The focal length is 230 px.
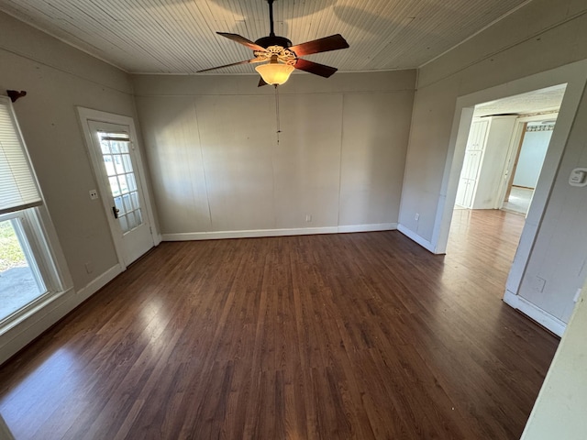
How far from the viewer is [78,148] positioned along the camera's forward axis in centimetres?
256

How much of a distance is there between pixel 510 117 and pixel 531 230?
16.4 feet

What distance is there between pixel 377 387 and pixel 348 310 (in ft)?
2.59

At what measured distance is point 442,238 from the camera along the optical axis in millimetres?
3426

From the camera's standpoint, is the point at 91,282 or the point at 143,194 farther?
the point at 143,194

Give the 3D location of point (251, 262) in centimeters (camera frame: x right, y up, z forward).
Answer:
(-62, -64, 338)

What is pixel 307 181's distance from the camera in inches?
162

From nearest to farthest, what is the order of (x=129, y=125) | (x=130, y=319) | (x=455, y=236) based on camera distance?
(x=130, y=319) < (x=129, y=125) < (x=455, y=236)

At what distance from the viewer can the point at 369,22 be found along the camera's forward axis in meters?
2.25

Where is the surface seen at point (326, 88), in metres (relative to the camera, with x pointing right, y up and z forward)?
(0.53, 2.15, 3.70)

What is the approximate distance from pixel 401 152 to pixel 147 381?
454cm

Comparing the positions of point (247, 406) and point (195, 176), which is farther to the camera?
point (195, 176)

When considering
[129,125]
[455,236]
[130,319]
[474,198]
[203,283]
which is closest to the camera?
[130,319]

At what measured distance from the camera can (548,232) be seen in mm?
1989

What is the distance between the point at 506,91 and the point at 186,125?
4.13 m

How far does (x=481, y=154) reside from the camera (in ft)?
18.6

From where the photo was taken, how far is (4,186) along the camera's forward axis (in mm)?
1859

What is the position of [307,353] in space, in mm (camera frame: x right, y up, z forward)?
(117, -1101, 1868)

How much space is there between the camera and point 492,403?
58.4 inches

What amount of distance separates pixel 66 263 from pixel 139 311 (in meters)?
0.91

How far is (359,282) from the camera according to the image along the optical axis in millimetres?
2828

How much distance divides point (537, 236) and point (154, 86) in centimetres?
514

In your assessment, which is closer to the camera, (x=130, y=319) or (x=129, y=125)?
(x=130, y=319)
